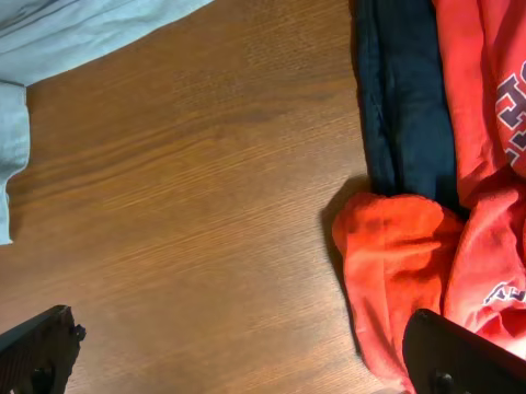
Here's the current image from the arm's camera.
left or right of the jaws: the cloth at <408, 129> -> right
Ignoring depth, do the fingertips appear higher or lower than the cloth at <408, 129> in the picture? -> lower
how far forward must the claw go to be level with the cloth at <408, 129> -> 21.2 cm
